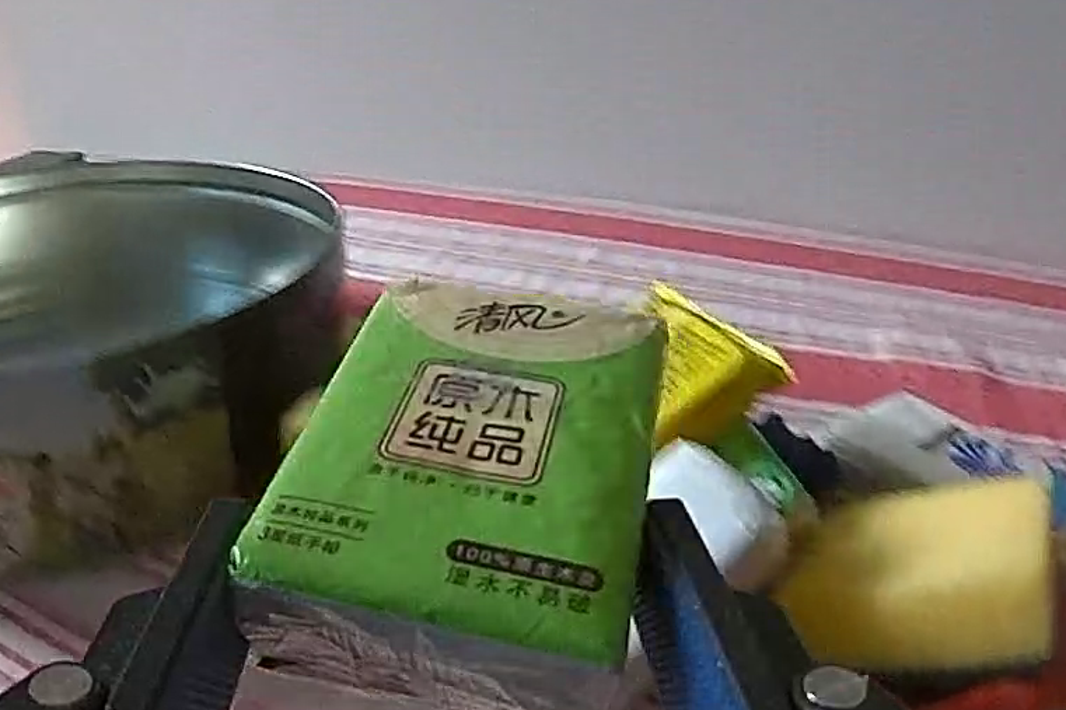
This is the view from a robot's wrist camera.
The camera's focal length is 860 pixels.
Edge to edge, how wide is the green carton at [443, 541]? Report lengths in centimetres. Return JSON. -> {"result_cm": 4.9}
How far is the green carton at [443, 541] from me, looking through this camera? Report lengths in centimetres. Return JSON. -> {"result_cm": 10.5}
